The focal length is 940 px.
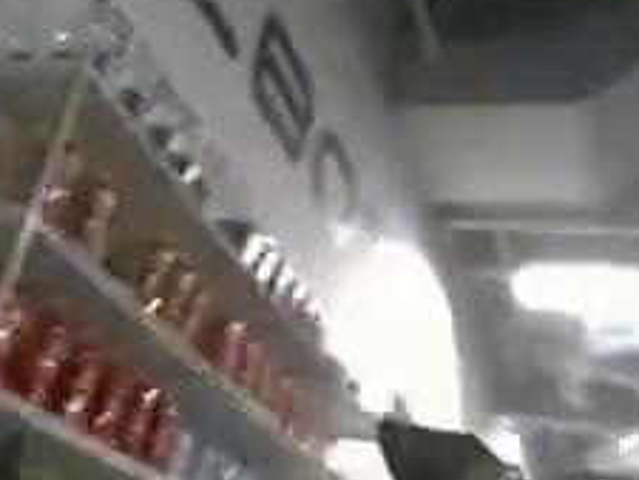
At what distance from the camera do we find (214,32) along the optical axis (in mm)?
3099

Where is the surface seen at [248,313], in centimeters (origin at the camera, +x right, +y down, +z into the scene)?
(-22.7, 22.6, 290.8)

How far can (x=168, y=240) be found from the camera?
2423mm

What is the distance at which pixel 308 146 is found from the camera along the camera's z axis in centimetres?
405.1

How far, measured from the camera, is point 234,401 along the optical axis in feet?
8.404

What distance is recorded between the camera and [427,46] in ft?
15.912

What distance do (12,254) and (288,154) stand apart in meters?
2.264

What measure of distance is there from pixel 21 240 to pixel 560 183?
4.253 metres

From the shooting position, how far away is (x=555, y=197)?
557.7cm

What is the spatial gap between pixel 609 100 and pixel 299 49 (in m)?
1.713

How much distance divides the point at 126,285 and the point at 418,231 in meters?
3.878

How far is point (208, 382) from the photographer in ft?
7.938

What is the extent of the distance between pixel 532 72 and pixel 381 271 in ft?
4.230

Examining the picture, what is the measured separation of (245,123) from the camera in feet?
11.173

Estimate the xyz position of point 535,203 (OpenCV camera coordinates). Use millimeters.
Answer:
(1251, -223, 5875)

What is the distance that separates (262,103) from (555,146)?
6.839 feet

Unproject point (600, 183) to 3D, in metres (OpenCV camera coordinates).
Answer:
(1.465, -0.305, 5.304)

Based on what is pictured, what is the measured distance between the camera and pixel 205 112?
10.110 ft
